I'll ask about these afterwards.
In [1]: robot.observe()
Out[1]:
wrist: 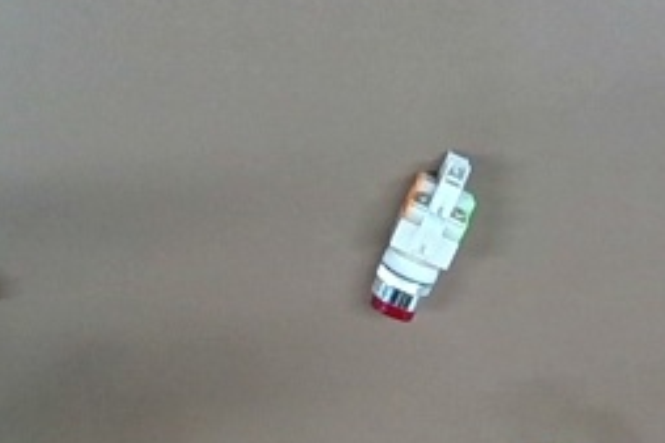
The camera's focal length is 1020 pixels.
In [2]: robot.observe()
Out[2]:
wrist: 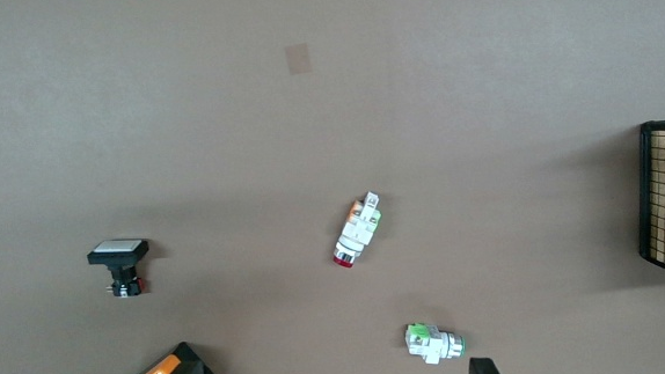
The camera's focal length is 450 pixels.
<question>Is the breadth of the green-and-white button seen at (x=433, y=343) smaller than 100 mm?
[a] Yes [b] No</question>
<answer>a</answer>
